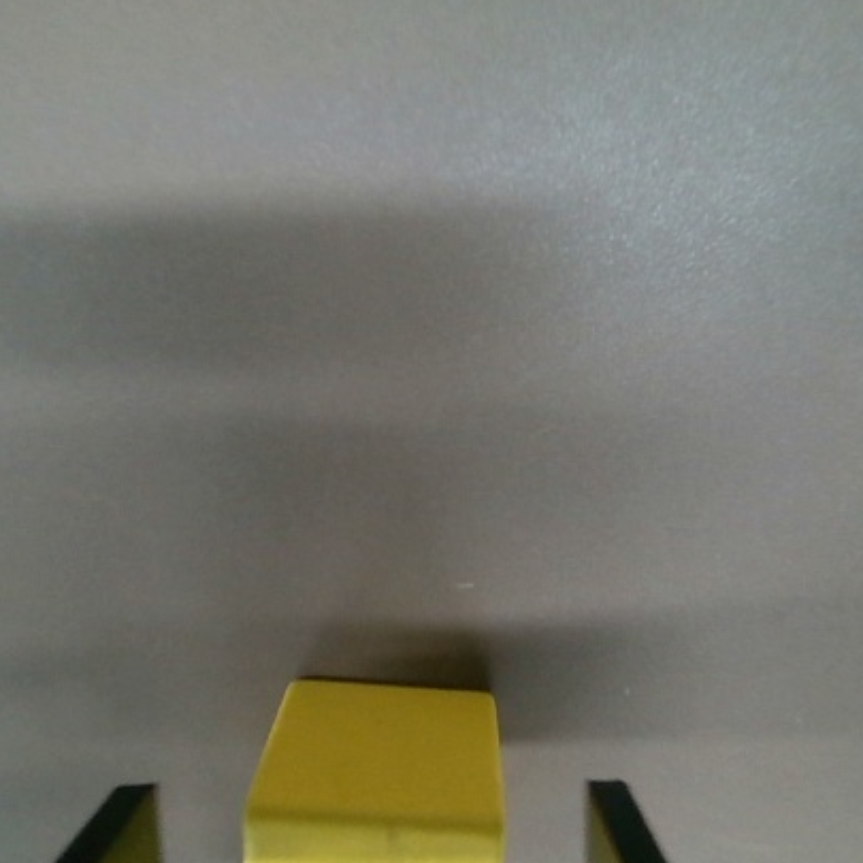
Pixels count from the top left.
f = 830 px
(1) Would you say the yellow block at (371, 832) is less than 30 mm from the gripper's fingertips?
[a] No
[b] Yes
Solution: b
